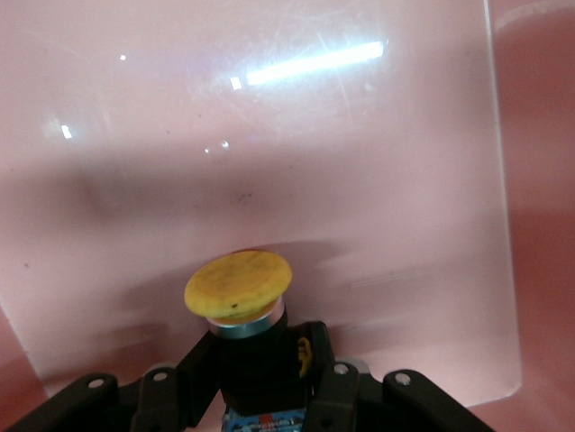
Estimate how far from the lens the orange cap @ <240, 284> is.
126 mm.

camera distance: pixel <329, 372> less than pixel <435, 129>? True or false?
True.

How far away from the viewer does pixel <365, 403> sit?
106 mm.

Is pixel <495, 52> nearer than 58 mm to the camera or not? True or false?
False.

Quick check: how far is pixel <286, 144> from the orange cap @ <240, 284>?
56 mm.

Give me the depth of pixel <478, 258>.
151 mm.

